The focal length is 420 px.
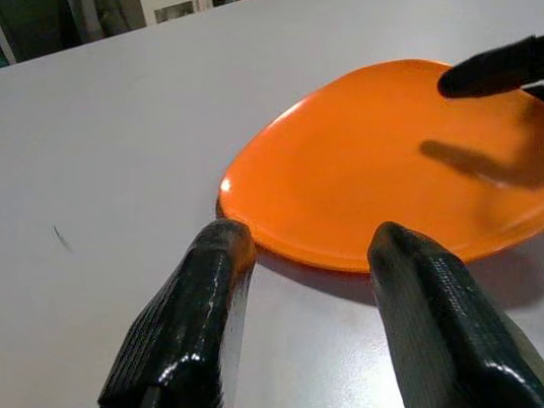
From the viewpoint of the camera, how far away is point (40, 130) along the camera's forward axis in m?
0.427

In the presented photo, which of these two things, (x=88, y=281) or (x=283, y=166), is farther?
(x=283, y=166)

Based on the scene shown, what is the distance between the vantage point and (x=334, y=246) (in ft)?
0.799

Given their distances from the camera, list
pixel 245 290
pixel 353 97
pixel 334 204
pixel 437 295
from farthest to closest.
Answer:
pixel 353 97 > pixel 334 204 > pixel 245 290 > pixel 437 295

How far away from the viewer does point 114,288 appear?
24.7 cm

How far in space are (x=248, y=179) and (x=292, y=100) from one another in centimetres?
15.8

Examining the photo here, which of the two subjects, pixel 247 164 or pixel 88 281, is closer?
pixel 88 281

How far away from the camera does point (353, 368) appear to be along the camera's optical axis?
0.628 ft

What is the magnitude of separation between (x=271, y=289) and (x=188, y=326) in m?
0.175

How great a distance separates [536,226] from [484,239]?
1.01 inches

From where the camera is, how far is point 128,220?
0.296 m

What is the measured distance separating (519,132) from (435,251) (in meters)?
0.232

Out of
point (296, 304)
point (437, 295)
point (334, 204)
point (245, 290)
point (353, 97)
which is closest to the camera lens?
point (437, 295)

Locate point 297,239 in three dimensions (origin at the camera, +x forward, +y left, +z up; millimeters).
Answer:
(253, -16, -22)

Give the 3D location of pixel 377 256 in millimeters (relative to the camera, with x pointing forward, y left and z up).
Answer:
(98, -25, -12)

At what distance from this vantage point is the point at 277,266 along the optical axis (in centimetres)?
24.5

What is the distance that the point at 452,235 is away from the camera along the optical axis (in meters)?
0.231

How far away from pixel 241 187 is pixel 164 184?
70 mm

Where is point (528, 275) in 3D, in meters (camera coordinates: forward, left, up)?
(0.221, -0.139, -0.039)

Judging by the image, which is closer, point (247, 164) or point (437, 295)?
point (437, 295)

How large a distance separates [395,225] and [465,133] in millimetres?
227

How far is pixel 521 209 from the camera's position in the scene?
0.764 feet

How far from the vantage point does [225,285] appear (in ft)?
0.231
